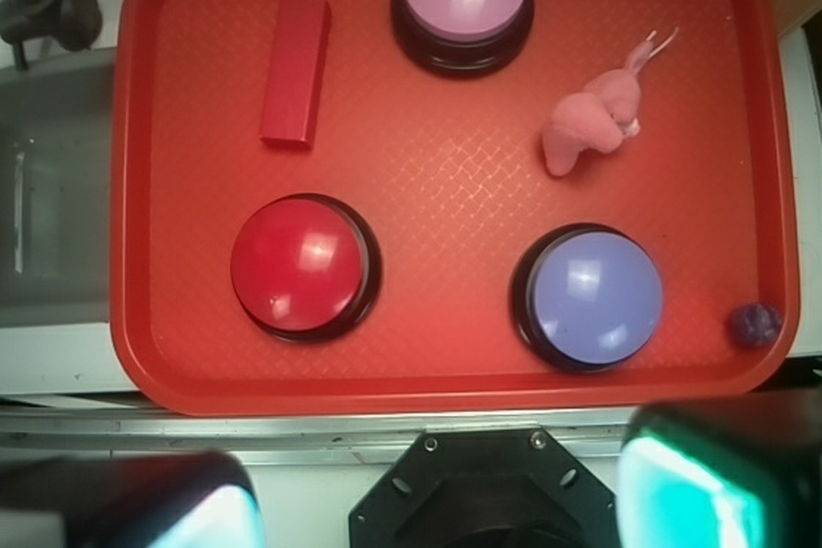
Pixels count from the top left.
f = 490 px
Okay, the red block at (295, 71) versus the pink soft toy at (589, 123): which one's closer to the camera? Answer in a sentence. The pink soft toy is in front.
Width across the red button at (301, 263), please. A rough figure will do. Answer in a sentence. I'd estimate 3in.
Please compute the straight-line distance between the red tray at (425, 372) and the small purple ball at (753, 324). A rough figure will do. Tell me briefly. Around 8in, point to point.
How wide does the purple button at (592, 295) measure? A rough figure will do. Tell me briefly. Roughly 3in.
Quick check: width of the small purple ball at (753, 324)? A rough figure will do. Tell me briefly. Around 1in across.
